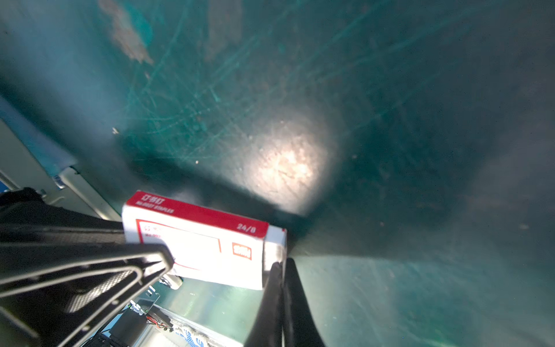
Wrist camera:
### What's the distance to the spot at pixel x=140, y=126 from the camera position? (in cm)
8.9

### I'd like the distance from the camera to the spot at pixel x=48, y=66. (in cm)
9.0

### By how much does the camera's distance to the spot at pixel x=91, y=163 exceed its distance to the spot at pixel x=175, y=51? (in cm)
7.2

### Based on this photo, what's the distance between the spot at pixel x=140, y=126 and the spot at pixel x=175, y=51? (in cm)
4.6

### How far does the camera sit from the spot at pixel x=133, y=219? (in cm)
9.0

